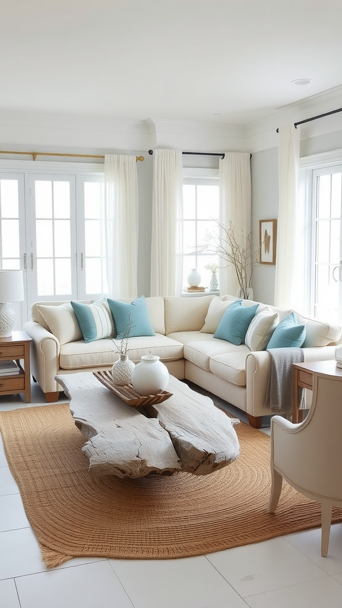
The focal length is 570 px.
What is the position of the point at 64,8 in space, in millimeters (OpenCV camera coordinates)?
(-642, -1782, 3404)

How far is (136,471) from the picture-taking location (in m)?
2.79

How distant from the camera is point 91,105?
5910mm

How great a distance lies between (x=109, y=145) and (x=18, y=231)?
4.80ft

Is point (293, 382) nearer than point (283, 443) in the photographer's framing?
No

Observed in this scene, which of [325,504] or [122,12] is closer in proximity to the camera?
[325,504]

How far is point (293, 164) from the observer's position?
5.86 meters

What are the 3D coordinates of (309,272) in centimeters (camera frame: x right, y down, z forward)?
(147, -34, 600)

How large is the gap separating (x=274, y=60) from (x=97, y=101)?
2.03m

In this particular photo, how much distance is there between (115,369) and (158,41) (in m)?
2.31

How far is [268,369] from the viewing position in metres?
4.24

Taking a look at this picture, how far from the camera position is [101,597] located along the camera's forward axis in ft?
7.32

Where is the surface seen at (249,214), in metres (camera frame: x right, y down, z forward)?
(0.98, -1.12, 7.06)

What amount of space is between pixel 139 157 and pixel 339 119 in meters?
2.42

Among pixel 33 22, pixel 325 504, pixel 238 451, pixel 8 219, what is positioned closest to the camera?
pixel 325 504

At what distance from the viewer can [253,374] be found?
4.23m

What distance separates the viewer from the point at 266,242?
6.67 meters

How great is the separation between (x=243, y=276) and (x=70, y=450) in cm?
380

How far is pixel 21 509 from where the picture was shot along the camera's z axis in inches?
118

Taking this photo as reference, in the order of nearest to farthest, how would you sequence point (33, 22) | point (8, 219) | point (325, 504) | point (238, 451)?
point (325, 504) → point (238, 451) → point (33, 22) → point (8, 219)

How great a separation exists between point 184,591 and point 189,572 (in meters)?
0.13

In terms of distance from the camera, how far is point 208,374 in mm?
5020

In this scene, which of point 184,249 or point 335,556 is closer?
point 335,556
